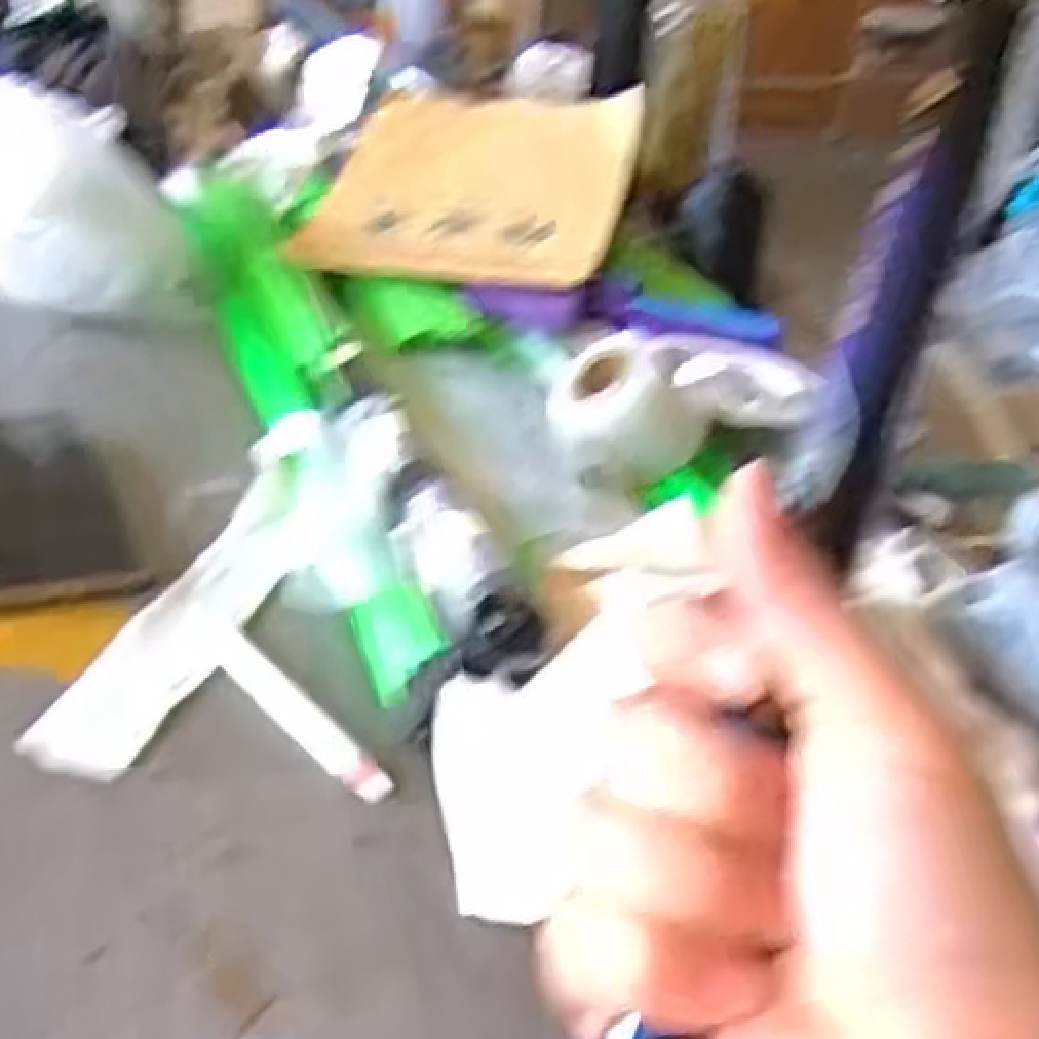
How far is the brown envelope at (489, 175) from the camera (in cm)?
92.5
